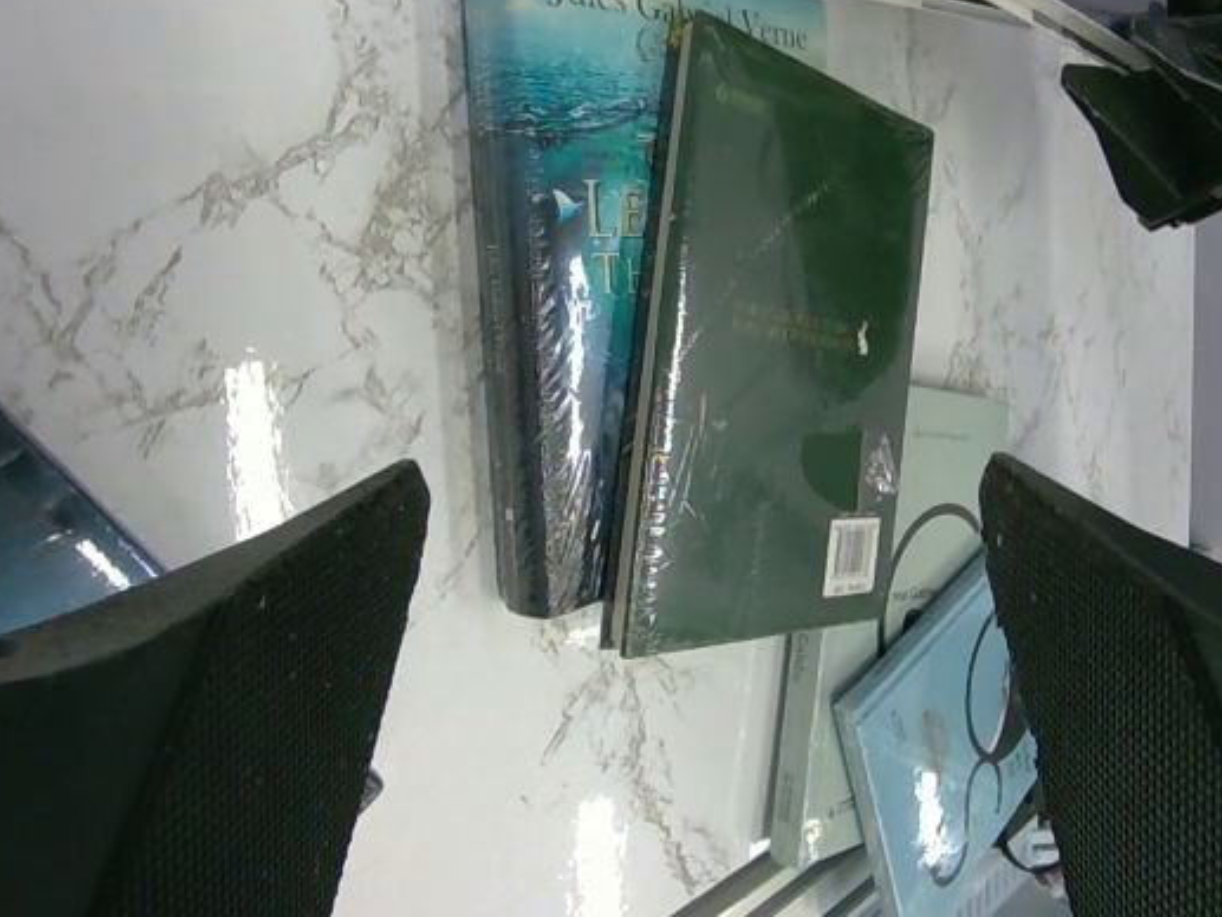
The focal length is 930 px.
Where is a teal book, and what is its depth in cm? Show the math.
Location: (956, 431)
Opposite edges: (777, 859), (965, 395)
Apparent span = sqrt((965 - 777)^2 + (859 - 395)^2) = 501 px
Actual span ≈ 23.8 cm
Depth = focal length * actual span / apparent span = 930 * 23.8 / 501 = 44.2 cm
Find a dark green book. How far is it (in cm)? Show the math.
Location: (781, 277)
Opposite edges: (742, 640), (805, 66)
Apparent span = sqrt((805 - 742)^2 + (640 - 66)^2) = 577 px
Actual span ≈ 21.3 cm
Depth = focal length * actual span / apparent span = 930 * 21.3 / 577 = 34.3 cm
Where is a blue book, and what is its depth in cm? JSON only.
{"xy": [570, 17], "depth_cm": 28.9}
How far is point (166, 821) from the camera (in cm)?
7.7
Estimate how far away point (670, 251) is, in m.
0.30
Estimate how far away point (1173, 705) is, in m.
0.08
